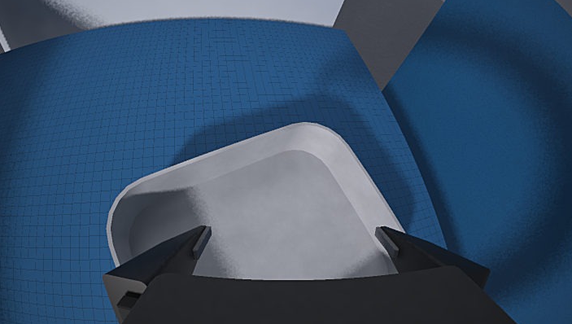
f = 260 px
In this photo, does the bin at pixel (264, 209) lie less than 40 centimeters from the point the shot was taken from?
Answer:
Yes
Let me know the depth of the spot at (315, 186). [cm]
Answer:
31 centimeters
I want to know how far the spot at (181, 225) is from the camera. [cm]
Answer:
25 centimeters
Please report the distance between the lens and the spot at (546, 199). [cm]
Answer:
31 centimeters
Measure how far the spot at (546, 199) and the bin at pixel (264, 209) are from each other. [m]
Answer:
0.52 meters
